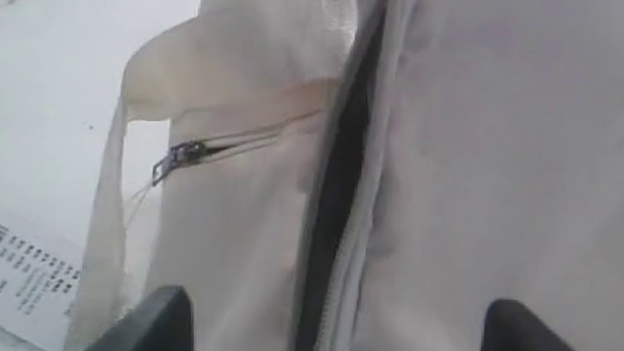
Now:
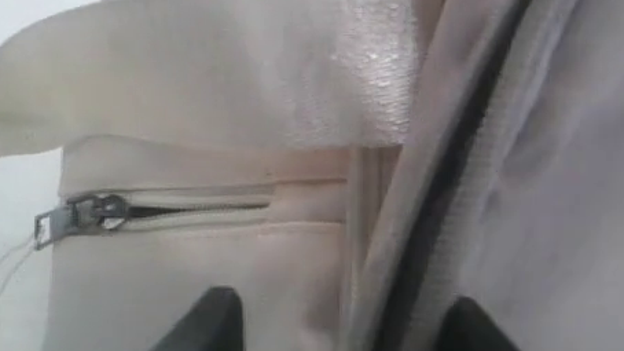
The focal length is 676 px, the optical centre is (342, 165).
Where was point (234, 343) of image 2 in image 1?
on the gripper
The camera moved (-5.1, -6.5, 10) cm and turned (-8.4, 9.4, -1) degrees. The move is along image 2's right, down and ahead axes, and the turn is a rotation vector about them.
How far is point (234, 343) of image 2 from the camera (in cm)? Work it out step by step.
Match in image 1: it moves with the camera, so can't triangulate
Estimated depth ≈ 10.5 cm
